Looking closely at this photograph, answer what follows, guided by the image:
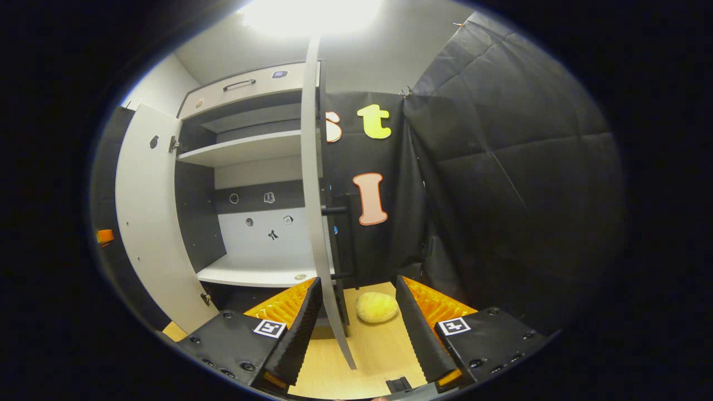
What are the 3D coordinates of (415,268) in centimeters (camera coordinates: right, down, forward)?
(35.6, 45.1, 100.9)

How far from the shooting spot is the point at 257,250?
54.5 cm

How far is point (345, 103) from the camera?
94.1cm

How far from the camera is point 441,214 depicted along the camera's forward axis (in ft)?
2.72

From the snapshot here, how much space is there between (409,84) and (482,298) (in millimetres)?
1568

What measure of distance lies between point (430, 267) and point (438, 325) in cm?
102.7

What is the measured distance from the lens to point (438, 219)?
0.88 meters

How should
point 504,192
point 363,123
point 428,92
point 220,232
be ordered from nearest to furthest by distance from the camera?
point 504,192 → point 220,232 → point 428,92 → point 363,123

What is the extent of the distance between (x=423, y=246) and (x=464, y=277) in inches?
14.18

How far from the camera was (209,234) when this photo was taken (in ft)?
1.49

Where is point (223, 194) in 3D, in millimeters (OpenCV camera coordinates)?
(-461, -39, 489)

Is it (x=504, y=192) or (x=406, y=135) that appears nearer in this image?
(x=504, y=192)

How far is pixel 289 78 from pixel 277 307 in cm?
56.9

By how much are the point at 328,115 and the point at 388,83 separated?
579mm

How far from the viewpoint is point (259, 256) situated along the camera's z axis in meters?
0.55

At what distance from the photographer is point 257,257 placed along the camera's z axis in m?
0.54

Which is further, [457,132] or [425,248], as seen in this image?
[425,248]

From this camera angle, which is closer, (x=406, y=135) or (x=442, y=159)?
(x=442, y=159)

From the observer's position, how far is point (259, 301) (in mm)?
536

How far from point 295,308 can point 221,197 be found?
1.939 ft

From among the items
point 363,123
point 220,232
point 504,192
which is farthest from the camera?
point 363,123

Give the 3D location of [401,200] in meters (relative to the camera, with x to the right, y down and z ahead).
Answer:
(0.254, -0.029, 1.022)

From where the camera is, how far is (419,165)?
0.98 m
